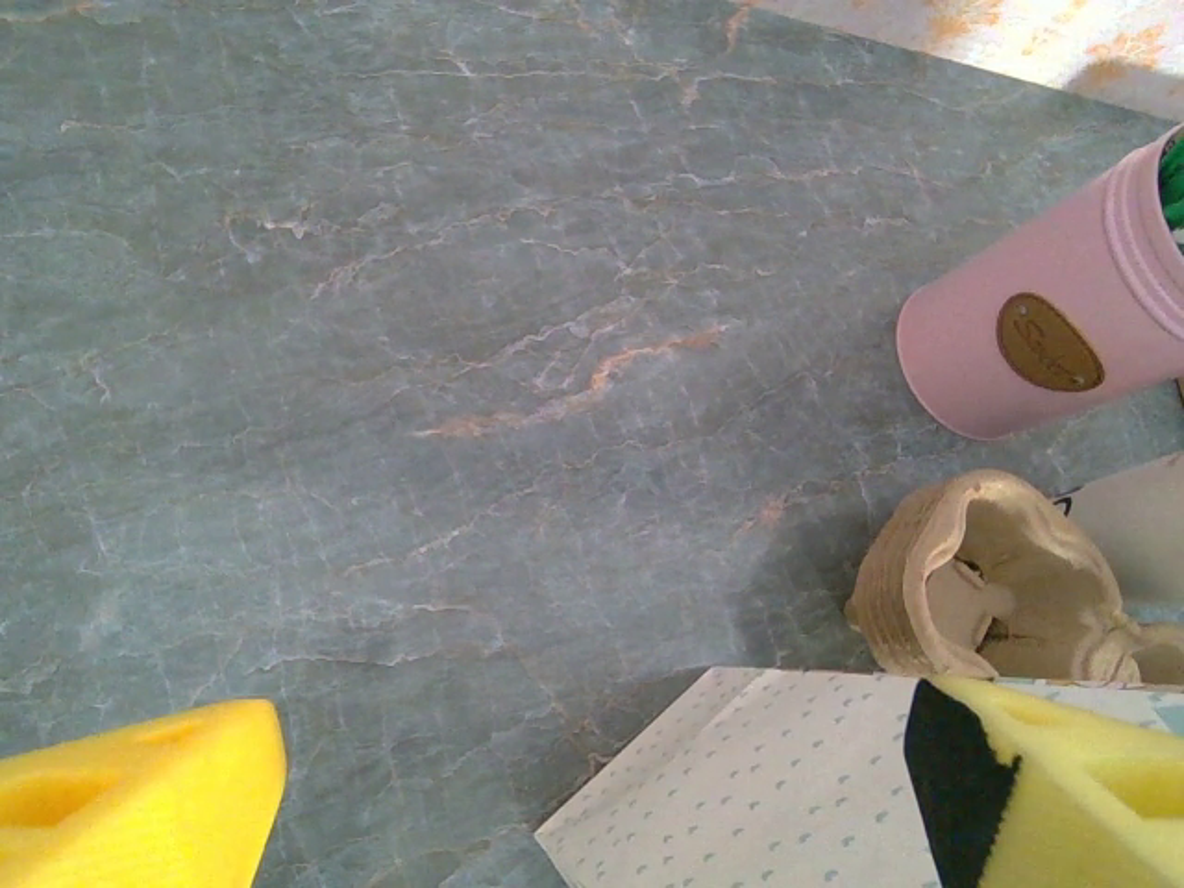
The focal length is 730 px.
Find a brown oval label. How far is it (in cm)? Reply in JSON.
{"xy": [1042, 346], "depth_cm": 35.1}
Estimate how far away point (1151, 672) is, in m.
0.346
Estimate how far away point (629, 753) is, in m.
0.316
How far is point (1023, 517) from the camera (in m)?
0.334
